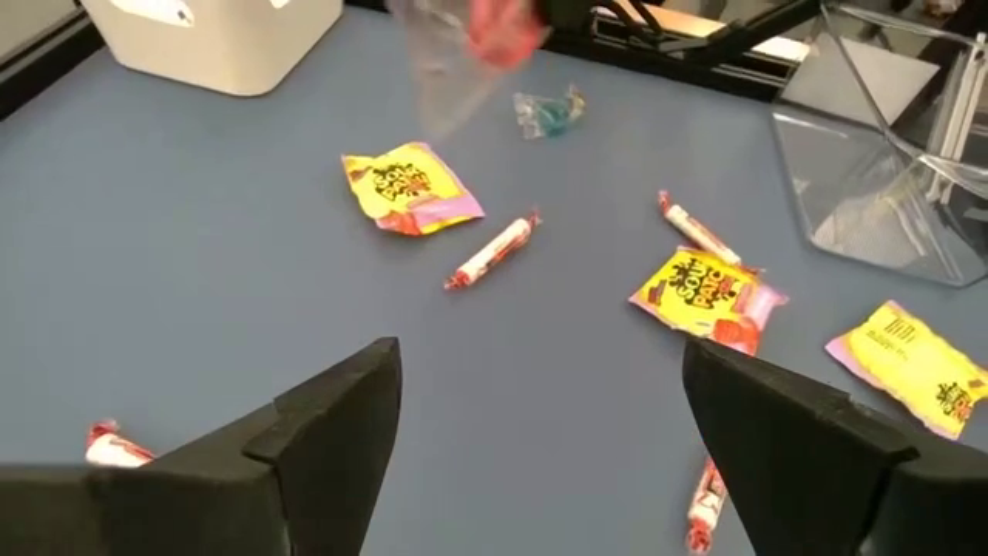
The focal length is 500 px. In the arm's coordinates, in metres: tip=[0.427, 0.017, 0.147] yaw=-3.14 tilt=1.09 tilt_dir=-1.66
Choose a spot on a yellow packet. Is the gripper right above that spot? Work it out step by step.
Yellow packet: pixel (893, 352)
Spot straight below the gripper: (460, 548)
Gap right in the picture ≈ 0.260 m
Gap up in the picture ≈ 0.116 m
Picture right, in the arm's axes = (cos(yaw), sin(yaw)) = (cos(-3.14), sin(-3.14)) = (-1.000, -0.002)
Picture up, in the arm's axes = (-sin(yaw), cos(yaw)) = (0.002, -1.000)
Move = gap right · picture right + gap up · picture up = 0.260 · (-1.000, -0.002) + 0.116 · (0.002, -1.000) = (-0.260, -0.117) m
Target = tip + move = (0.427, 0.017) + (-0.260, -0.117) = (0.167, -0.100) m
Length of the move = √((-0.260)² + (-0.117)²) = 0.285 m
Lined up (within 0.02 m)? 0.285 ≥ 0.02, so no
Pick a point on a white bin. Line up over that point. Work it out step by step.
White bin: pixel (224, 45)
Spot straight below the gripper: (460, 548)
Gap right in the picture ≈ -0.189 m
Gap up in the picture ≈ 0.291 m
Picture right, in the arm's axes = (cos(yaw), sin(yaw)) = (cos(-3.14), sin(-3.14)) = (-1.000, -0.002)
Picture up, in the arm's axes = (-sin(yaw), cos(yaw)) = (0.002, -1.000)
Move = gap right · picture right + gap up · picture up = -0.189 · (-1.000, -0.002) + 0.291 · (0.002, -1.000) = (0.190, -0.291) m
Target = tip + move = (0.427, 0.017) + (0.190, -0.291) = (0.617, -0.274) m
Length of the move = √(0.190² + (-0.291)²) = 0.348 m
Lined up to begin with (within 0.02 m)? 0.348 ≥ 0.02, so no
